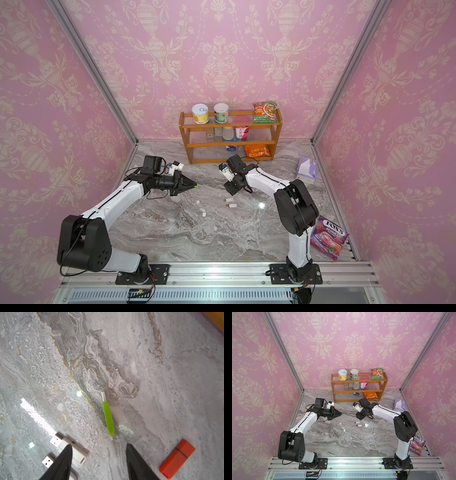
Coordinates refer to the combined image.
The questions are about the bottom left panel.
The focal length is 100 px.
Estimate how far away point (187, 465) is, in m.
0.145
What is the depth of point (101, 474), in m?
0.145
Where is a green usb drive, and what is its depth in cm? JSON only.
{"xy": [107, 417], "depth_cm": 12.4}
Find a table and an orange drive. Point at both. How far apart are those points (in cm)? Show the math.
Table: pixel (156, 367), depth ~ 14.1 cm
Orange drive: pixel (176, 458), depth ~ 13.7 cm
Difference across the image ~ 12.0 cm
Depth difference = 14.1 - 13.7 = 0.4 cm
Straight-line distance = sqrt(difference across the image**2 + depth difference**2) = sqrt(12.0**2 + 0.4**2) = 12.0 cm
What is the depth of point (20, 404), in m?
0.142
